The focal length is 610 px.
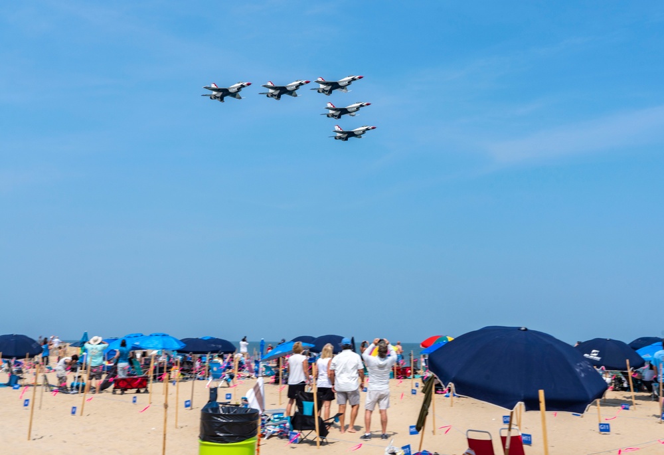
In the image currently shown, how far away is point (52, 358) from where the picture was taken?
3331cm

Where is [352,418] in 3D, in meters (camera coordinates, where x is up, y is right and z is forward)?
(-3.56, 0.38, 11.28)

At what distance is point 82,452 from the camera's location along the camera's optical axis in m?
10.1

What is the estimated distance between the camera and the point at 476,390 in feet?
21.9

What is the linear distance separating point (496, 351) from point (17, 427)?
394 inches

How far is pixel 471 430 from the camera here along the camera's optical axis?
8148 millimetres

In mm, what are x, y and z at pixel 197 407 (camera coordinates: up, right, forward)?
(-4475, -3344, 15062)

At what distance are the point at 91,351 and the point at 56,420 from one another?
20.5 ft

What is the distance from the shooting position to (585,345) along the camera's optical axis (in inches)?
725

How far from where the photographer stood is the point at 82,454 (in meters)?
9.96

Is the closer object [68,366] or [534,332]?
[534,332]

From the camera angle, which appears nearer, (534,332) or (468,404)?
(534,332)

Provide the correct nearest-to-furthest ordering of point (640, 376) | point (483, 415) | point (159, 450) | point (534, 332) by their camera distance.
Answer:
point (534, 332)
point (159, 450)
point (483, 415)
point (640, 376)

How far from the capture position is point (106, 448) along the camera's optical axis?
10398mm

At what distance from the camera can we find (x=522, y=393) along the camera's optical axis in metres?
6.42

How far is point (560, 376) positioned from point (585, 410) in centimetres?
42

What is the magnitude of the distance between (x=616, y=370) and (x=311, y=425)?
1068cm

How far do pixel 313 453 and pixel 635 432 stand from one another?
6674mm

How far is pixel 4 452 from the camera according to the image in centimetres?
988

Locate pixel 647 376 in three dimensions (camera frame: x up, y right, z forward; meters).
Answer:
(-4.40, 9.33, 17.91)

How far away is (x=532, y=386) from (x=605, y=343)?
42.1 feet

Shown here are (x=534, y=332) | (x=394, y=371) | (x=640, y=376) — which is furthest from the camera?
(x=394, y=371)

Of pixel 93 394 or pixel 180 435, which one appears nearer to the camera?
pixel 180 435
